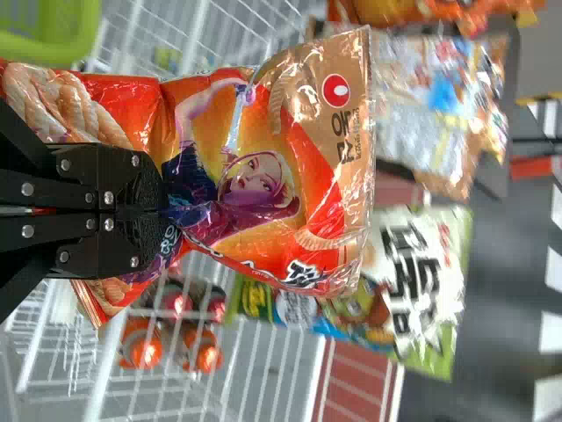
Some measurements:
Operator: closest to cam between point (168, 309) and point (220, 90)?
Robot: It looks like point (220, 90) is nearer.
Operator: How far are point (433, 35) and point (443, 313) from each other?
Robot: Somewhere around 0.301 metres.
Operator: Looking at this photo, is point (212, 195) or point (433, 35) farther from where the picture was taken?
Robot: Point (433, 35), by depth.
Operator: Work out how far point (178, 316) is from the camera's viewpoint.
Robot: That's 0.467 metres.
